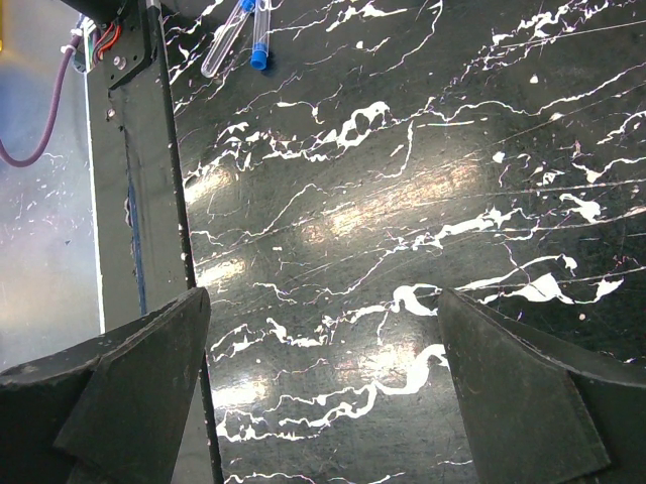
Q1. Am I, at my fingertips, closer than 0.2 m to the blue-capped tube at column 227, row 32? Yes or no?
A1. No.

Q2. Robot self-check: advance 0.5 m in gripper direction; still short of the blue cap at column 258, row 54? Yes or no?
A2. No.

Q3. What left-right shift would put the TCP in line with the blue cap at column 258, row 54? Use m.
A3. Left by 0.054 m.

